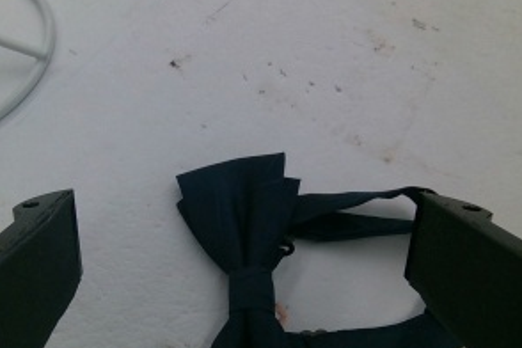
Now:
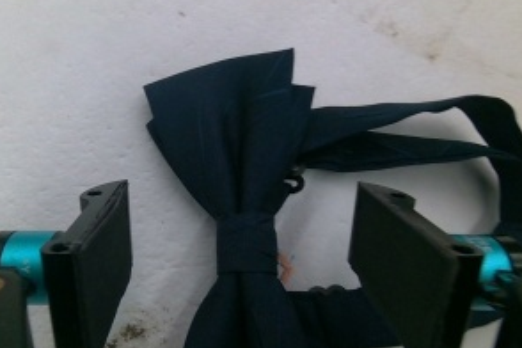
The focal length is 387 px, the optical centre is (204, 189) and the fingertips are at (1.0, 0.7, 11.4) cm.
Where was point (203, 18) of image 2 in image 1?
[219, 129]
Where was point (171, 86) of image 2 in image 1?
[196, 176]
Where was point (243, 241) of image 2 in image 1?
[249, 286]
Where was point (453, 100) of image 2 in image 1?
[401, 191]
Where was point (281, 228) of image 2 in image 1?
[278, 284]
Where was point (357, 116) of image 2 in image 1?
[331, 200]
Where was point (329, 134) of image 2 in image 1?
[311, 212]
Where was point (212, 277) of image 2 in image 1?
[224, 320]
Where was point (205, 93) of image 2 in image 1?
[220, 181]
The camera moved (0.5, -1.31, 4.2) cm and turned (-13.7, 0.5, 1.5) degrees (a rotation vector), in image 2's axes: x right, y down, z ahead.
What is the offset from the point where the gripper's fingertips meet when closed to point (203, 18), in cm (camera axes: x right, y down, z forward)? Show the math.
In image 1: (219, 129)
Lens distortion: small
Corrected for the turn = (219, 129) rotated by (13.7, -0.5, -1.5) degrees = (214, 28)
Shift in x = 214 - 203 = 11 px
Pixels from centre = 214 - 204 = 10 px
Depth = (focal length · move right - pixels from centre · move ahead) / shift = (387 · 0.5 - 10 · 4.2) / 11 = (193.5 - 42) / 11 = 151.5 / 11 = 13.8 cm
Right of the camera = (x - centre x) · depth / focal length = (203 - 204) · 13.8 / 387 = 0.0 cm
Down from the camera = (y - centre y) · depth / focal length = (18 - 189) · 13.8 / 387 = -6.1 cm
From the fingertips = (right, down, depth) - fingertips = (0.0, -6.1, 13.8) - (1.0, 0.7, 11.4) = (-1.0, -6.8, 2.4) cm
Between the fingers? no
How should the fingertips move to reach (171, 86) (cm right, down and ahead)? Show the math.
In image 1: (196, 176)
Lens distortion: small
Corrected for the turn = (196, 176) rotated by (13.7, -0.5, -1.5) degrees = (191, 81)
Shift in x = 191 - 171 = 20 px
Pixels from centre = 191 - 204 = -13 px
Depth = (focal length · move right - pixels from centre · move ahead) / shift = (387 · 0.5 - (-13) · 4.2) / 20 = (193.5 - (-54.6)) / 20 = 248.1 / 20 = 12.4 cm
Right of the camera = (x - centre x) · depth / focal length = (171 - 204) · 12.4 / 387 = -1.1 cm
Down from the camera = (y - centre y) · depth / focal length = (86 - 189) · 12.4 / 387 = -3.3 cm
From the fingertips = (right, down, depth) - fingertips = (-1.1, -3.3, 12.4) - (1.0, 0.7, 11.4) = (-2.1, -4.0, 1.0) cm
Between the fingers? no
